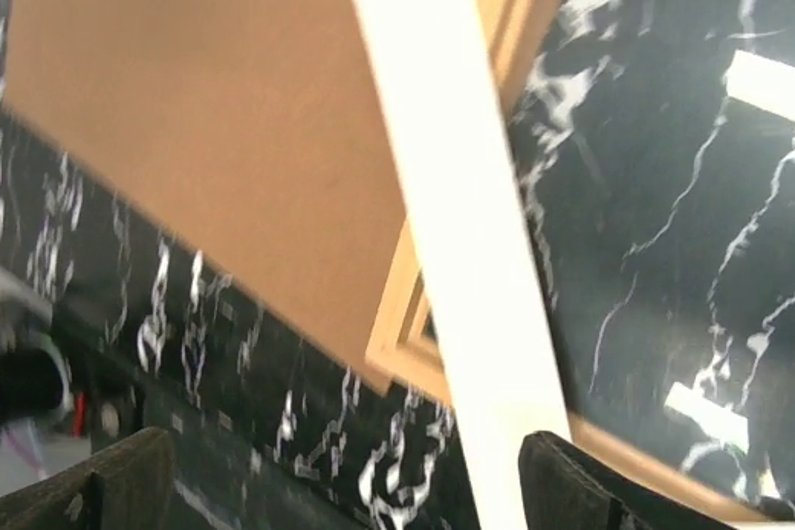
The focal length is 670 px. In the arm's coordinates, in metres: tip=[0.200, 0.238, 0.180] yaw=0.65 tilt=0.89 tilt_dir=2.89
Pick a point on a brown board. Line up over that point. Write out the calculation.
Brown board: pixel (197, 90)
Going straight down, the gripper lands at: (595, 339)
Error right in the image ≈ -0.238 m
Error up in the image ≈ 0.125 m
Image right, in the arm's axes = (cos(yaw), sin(yaw)) = (cos(0.65), sin(0.65)) = (0.796, 0.605)
Image up, in the arm's axes = (-sin(yaw), cos(yaw)) = (-0.605, 0.796)
Move = error right · image right + error up · image up = -0.238 · (0.796, 0.605) + 0.125 · (-0.605, 0.796) = (-0.265, -0.044) m
Goal = tip + move = (0.200, 0.238) + (-0.265, -0.044) = (-0.065, 0.194) m
Distance to move = √((-0.265)² + (-0.044)²) = 0.269 m
Lined up already (within 0.02 m)? 0.269 ≥ 0.02, so no
